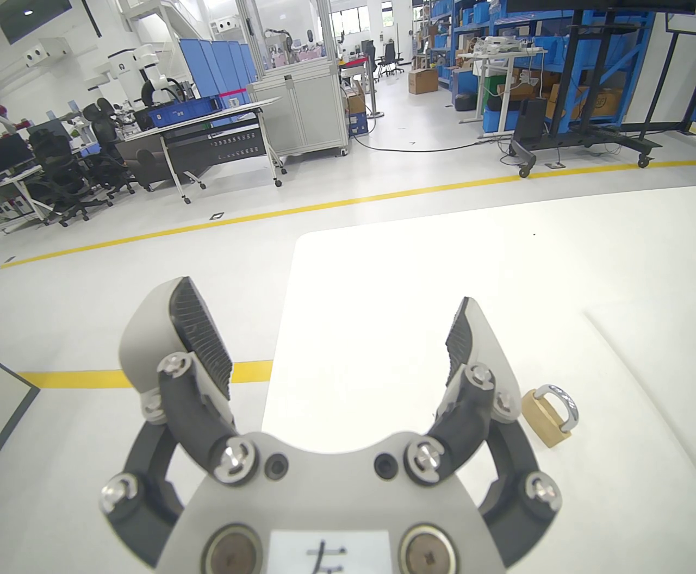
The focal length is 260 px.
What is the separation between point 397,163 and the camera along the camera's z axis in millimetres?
2513

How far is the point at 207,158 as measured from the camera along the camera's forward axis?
2.64 meters

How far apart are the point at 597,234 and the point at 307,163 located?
115.15 inches

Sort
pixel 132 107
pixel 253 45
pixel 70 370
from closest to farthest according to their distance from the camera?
pixel 70 370, pixel 253 45, pixel 132 107

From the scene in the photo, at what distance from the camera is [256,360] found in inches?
46.66

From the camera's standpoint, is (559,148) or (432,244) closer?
(432,244)

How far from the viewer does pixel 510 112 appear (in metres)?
2.54

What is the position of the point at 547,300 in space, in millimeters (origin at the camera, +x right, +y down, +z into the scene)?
(269, 17, 324)

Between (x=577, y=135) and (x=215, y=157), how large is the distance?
3.33m

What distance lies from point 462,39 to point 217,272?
560.6cm

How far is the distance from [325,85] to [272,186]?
1.14 metres

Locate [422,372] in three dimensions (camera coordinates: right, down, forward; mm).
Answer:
(95, 96, 292)

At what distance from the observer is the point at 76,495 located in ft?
2.89

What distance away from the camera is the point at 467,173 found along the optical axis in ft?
7.00

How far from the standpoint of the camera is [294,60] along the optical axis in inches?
102.46

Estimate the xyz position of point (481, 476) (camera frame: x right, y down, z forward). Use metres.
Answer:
(0.123, 0.163, 0.213)

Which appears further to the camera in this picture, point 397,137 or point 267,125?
point 397,137

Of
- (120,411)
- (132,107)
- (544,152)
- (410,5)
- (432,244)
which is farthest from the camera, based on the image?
(410,5)

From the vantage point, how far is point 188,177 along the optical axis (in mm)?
3142

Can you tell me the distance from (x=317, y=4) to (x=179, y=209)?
2.32 meters

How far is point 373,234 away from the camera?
0.48m

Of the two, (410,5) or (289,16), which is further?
(410,5)

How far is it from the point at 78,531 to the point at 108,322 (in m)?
1.14
